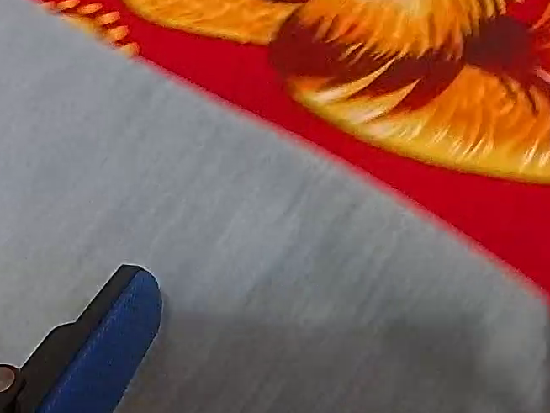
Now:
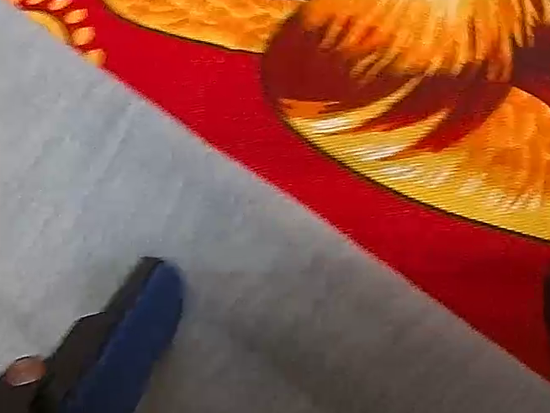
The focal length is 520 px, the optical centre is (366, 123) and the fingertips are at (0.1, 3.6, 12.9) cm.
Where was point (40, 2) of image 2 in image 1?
[72, 7]
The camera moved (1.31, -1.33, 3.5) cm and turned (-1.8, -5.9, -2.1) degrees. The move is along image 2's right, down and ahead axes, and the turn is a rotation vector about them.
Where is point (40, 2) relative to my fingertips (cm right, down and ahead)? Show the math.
Same point in image 1: (72, 7)
Lens distortion: too large to triangulate
Depth by eye ≈ 13.5 cm
Right of the camera ≈ -10.1 cm
Down from the camera ≈ -3.7 cm
Offset = (right, down, depth) - fingertips = (-10.1, -3.7, 13.5) - (0.1, 3.6, 12.9) = (-10.2, -7.3, 0.6) cm
Between the fingers? no
